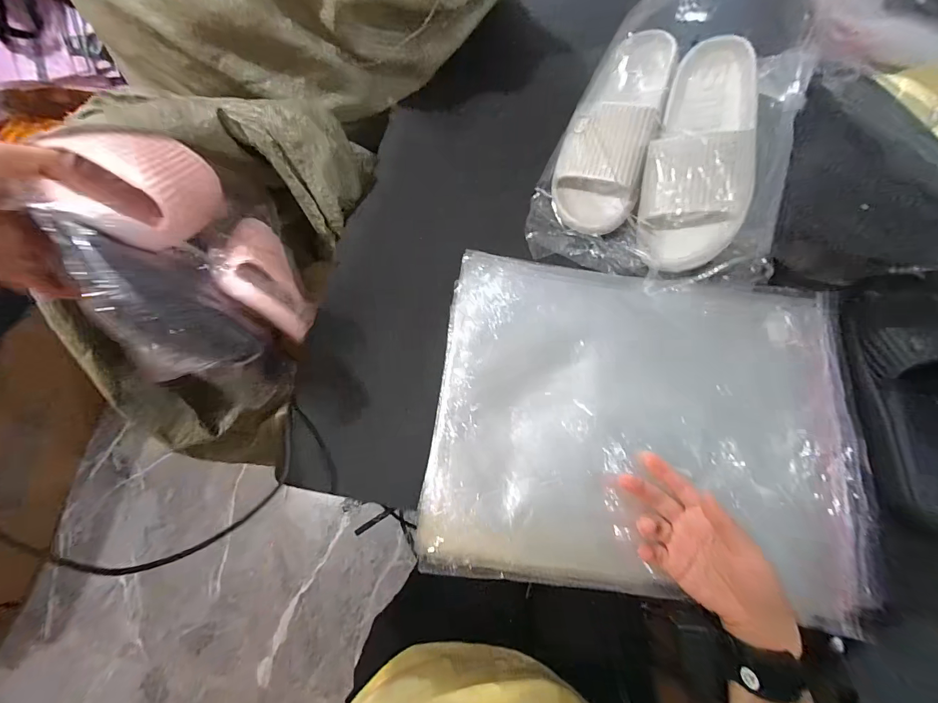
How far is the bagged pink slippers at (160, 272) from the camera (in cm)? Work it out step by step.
Endpoints: (97, 131), (231, 367)
True span ~ 23.7 cm
Span in pixels = sqrt((231 - 97)**2 + (367 - 131)**2) = 271 px
Focal length ~ 400 px
Distance from the camera = focal length * true span / span in pixels = 400 * 23.7 / 271 = 35.0 cm
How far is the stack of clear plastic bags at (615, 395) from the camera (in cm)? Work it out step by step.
Endpoints: (428, 455), (879, 526)
True span ~ 43.0 cm
Span in pixels = sqrt((879 - 428)**2 + (526 - 455)**2) = 457 px
Distance from the camera = focal length * true span / span in pixels = 400 * 43.0 / 457 = 37.6 cm
